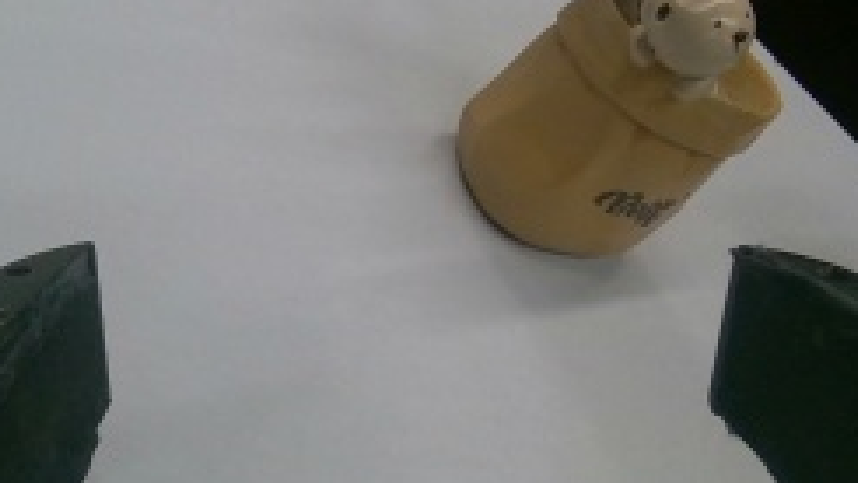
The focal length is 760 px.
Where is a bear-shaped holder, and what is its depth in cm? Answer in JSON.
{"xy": [586, 152], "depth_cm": 24.2}
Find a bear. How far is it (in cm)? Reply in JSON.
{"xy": [695, 29], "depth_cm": 20.6}
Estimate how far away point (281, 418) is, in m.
0.183
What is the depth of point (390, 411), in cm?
20.0
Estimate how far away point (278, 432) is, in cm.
18.0
